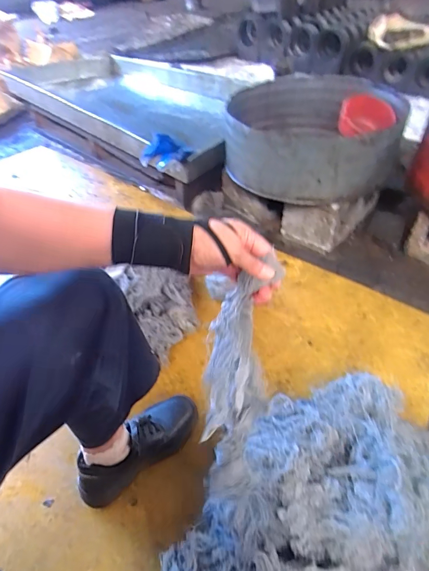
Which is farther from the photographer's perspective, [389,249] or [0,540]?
[389,249]

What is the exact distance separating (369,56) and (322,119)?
4.325ft

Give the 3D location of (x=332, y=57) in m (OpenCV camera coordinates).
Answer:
(0.743, -1.439, 2.281)

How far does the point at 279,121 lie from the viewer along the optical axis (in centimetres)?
139.4

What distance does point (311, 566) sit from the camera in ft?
1.779

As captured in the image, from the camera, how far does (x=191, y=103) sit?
195.7 cm

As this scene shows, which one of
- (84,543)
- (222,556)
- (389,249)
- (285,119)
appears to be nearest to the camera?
(222,556)

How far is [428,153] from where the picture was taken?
95.0 centimetres

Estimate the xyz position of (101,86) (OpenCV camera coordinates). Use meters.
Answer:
(-0.651, -1.145, 2.080)

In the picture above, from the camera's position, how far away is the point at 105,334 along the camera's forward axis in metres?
0.424

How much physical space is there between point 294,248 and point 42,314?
949 mm

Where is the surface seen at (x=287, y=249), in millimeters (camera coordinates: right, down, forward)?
(246, -121, 1224)

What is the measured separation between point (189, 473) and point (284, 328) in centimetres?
43.0

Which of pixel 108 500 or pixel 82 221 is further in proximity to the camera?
pixel 108 500

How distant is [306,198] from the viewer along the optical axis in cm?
105.8

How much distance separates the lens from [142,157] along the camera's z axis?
1279 mm

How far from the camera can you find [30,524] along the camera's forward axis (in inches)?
26.28

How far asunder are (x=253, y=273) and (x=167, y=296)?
54.2cm

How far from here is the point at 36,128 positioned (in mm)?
1936

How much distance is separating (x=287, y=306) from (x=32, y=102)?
1.784 metres

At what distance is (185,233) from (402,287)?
88.6 cm

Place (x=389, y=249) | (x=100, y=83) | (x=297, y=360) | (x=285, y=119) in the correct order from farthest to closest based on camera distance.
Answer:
1. (x=100, y=83)
2. (x=285, y=119)
3. (x=389, y=249)
4. (x=297, y=360)
